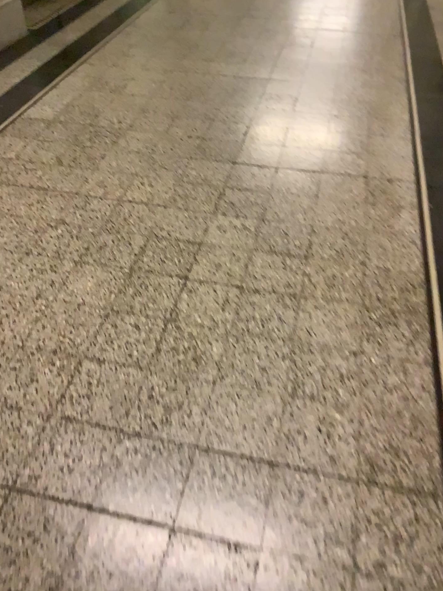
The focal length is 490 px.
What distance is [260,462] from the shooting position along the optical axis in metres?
1.23

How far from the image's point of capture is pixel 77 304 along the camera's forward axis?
1628mm

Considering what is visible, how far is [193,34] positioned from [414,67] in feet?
5.22

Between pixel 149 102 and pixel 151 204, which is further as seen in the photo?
pixel 149 102

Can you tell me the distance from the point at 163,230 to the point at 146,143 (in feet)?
2.37

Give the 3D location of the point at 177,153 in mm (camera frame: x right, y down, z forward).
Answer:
(-213, -683, 2362)

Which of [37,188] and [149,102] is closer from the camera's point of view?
[37,188]

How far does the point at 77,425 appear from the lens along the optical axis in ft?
4.29

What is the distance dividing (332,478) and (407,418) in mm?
282

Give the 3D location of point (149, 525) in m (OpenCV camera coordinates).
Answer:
(-0.16, 0.52, 1.13)

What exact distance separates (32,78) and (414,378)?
2.84m

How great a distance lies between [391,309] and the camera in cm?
162

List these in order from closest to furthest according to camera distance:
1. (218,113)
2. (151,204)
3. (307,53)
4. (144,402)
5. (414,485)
(414,485) < (144,402) < (151,204) < (218,113) < (307,53)

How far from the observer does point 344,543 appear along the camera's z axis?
1098 millimetres

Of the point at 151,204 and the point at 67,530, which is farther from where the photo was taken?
the point at 151,204

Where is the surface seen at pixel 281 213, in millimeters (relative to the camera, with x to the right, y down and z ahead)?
(245, -332, 2002)

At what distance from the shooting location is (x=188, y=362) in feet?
4.78

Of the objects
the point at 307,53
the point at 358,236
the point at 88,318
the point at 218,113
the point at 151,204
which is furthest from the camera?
the point at 307,53

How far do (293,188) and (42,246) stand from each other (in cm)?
107

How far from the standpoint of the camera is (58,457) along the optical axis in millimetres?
1243

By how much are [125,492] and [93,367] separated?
1.31 ft

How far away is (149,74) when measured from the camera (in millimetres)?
3092

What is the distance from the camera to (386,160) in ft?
7.60
